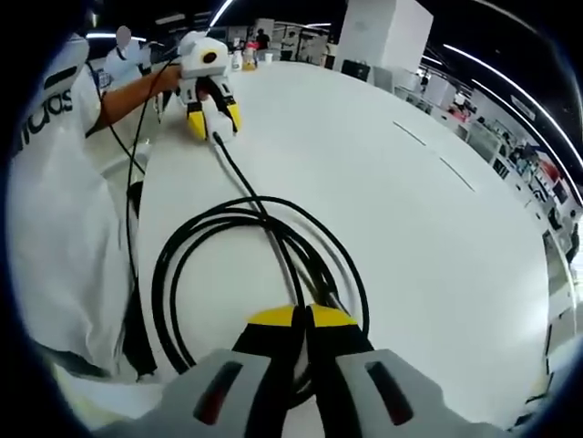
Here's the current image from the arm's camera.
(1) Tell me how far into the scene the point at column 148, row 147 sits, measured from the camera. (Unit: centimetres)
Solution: about 37.4 cm
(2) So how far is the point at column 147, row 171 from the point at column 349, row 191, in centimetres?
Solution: about 27.5 cm
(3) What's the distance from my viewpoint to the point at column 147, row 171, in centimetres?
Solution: about 19.7 cm
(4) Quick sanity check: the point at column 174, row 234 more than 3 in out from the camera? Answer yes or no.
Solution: yes
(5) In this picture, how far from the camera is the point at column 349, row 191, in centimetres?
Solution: about 22.0 cm
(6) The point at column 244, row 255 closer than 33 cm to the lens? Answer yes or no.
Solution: yes
